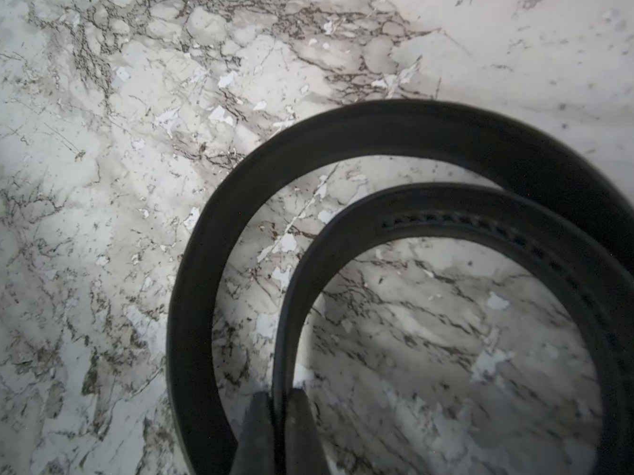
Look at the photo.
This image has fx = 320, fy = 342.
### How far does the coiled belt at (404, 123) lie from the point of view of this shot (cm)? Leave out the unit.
14.1

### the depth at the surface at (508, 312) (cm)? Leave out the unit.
12.9

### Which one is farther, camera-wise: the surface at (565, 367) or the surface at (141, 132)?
surface at (141, 132)

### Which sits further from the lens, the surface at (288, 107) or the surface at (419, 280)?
surface at (288, 107)

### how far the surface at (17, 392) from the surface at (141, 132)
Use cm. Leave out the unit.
14.4

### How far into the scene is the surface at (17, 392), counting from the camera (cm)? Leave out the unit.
14.0

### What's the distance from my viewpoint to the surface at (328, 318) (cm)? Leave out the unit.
13.5

